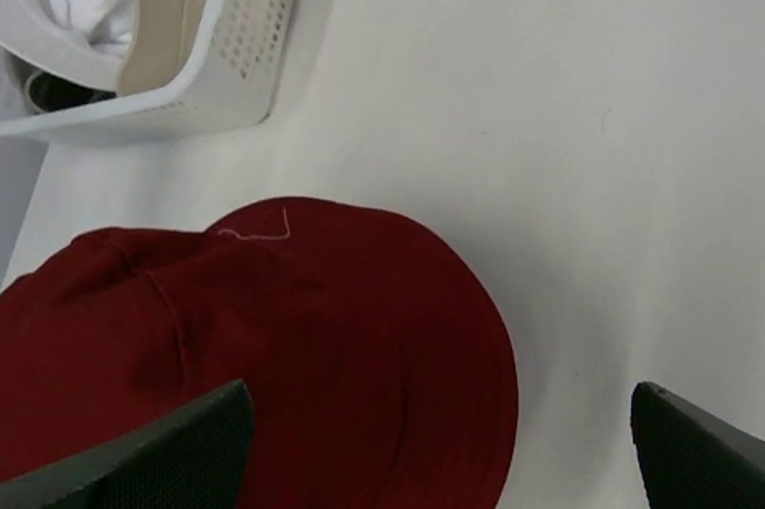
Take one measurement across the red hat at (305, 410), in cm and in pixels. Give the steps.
Real span ≈ 19.4 cm
Edge pixels: (15, 283), (498, 494)
Apparent span = sqrt((498 - 15)^2 + (494 - 283)^2) = 527 px
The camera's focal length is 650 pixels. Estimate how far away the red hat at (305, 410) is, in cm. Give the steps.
Distance = focal length * real span / apparent span = 650 * 19.4 / 527 = 23.9 cm
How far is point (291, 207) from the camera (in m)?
0.328
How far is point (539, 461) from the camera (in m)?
0.366
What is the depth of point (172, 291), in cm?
20.1
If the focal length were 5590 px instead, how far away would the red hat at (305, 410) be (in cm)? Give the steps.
Distance = focal length * real span / apparent span = 5590 * 19.4 / 527 = 205.8 cm
